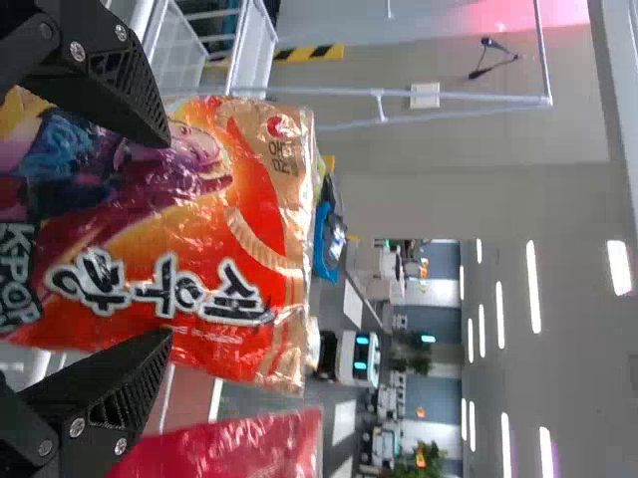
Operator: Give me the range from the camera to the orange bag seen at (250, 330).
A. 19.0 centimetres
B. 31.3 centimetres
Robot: A
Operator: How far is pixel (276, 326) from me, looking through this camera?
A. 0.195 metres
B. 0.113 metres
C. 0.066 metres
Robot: A
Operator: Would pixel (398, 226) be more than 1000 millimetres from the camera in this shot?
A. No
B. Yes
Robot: B
